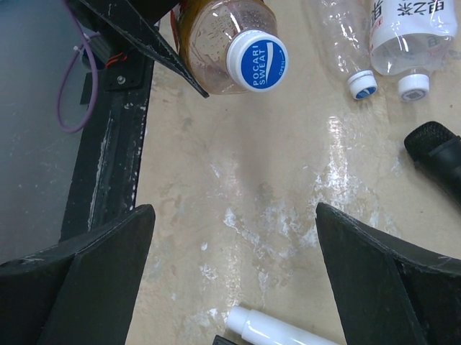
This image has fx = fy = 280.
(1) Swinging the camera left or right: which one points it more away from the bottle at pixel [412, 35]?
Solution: Left
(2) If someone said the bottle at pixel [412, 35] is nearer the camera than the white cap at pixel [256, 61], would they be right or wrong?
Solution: Wrong
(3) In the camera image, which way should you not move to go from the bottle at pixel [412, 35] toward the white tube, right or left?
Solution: Right
